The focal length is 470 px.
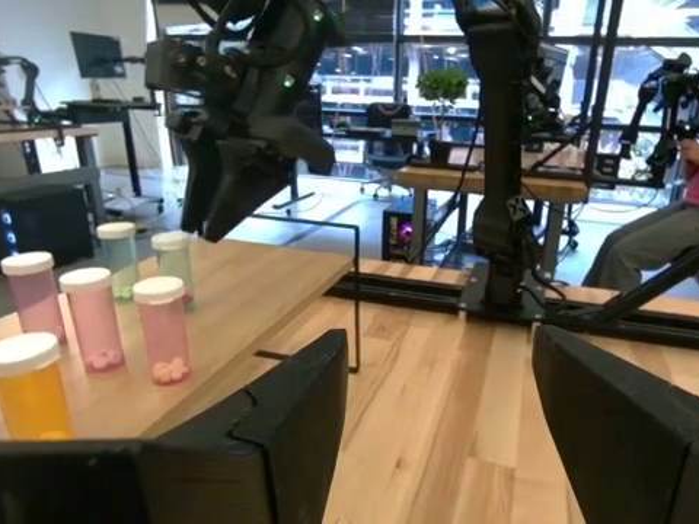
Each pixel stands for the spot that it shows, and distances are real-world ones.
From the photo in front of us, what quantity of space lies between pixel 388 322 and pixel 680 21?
13.218 ft

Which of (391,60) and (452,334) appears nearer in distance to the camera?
(452,334)

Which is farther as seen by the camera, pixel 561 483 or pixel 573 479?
pixel 561 483

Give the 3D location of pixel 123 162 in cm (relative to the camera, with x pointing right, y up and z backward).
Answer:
(-196.9, 87.5, -433.9)

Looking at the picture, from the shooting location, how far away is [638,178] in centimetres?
175.8

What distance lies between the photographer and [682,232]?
5.511 feet

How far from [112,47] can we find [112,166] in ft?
3.183

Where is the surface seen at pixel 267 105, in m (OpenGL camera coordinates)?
(-0.061, 0.118, -0.363)

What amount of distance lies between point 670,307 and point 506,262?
11.20 inches

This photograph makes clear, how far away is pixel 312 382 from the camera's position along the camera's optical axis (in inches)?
3.05

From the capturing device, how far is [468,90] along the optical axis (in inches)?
80.70

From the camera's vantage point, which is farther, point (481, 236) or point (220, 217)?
point (481, 236)

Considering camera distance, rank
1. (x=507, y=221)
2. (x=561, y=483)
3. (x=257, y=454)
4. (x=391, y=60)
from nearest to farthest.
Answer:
(x=257, y=454) < (x=561, y=483) < (x=507, y=221) < (x=391, y=60)

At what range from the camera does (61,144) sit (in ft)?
11.799

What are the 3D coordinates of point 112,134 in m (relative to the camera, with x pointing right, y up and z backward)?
(-2.003, 1.087, -4.229)

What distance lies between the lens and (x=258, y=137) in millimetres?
320

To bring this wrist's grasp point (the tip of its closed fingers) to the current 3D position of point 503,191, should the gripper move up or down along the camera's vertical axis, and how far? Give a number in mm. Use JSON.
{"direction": "up", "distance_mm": 115}

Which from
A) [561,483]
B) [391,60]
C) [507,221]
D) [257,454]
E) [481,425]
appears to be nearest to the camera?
[257,454]

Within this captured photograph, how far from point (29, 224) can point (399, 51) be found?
9.908 ft

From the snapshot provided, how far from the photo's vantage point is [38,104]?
11.984ft

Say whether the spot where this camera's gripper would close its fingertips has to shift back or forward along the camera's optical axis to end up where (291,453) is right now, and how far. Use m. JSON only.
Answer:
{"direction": "back", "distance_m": 0.040}

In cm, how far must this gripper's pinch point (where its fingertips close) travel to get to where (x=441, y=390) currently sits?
44.9

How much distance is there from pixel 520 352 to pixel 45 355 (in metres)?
0.529

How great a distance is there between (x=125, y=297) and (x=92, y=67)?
4073mm

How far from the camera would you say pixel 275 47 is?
0.367 metres

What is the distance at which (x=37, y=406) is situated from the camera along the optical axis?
22.3 cm

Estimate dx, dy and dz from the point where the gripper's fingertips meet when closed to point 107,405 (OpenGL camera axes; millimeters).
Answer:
(-158, -61, -172)
